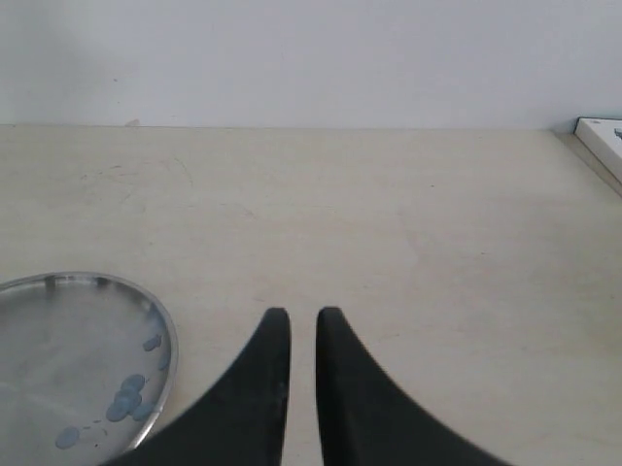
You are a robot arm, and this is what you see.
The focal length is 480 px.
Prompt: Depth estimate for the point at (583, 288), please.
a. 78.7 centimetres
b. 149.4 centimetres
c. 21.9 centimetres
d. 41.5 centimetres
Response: d

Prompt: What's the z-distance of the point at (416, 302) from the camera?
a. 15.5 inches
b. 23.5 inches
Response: a

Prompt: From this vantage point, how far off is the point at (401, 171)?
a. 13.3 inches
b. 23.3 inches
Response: b

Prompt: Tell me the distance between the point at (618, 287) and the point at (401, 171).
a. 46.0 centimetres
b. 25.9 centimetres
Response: b

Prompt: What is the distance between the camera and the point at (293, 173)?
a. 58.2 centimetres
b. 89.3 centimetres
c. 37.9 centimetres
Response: a

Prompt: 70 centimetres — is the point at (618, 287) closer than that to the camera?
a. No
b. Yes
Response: b

